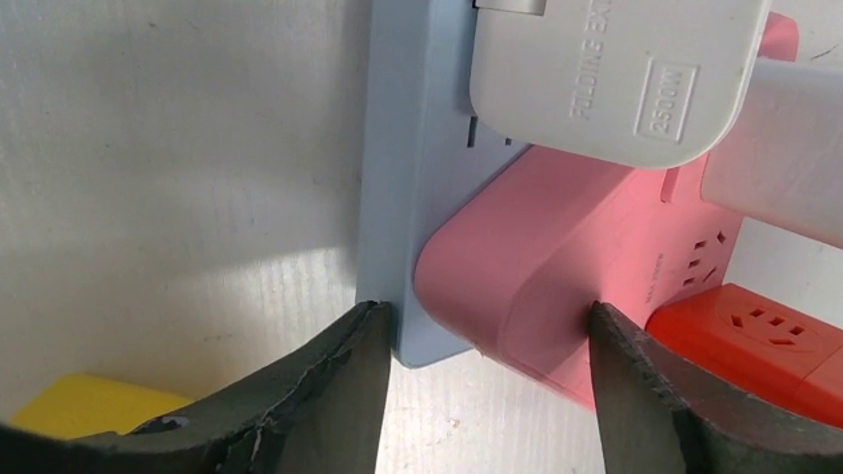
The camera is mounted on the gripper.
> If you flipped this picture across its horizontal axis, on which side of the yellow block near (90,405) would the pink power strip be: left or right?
right
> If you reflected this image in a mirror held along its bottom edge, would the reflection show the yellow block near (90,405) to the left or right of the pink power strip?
left
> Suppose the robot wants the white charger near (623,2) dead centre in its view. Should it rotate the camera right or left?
right
